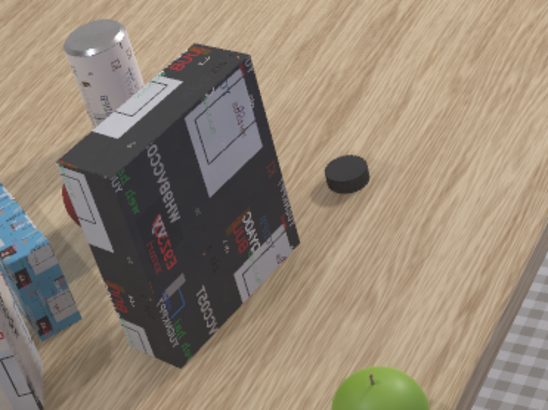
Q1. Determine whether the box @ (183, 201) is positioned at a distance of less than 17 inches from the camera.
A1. No.

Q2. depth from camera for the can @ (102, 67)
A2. 48.0 inches.

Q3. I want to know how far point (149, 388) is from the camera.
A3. 39.3 inches.

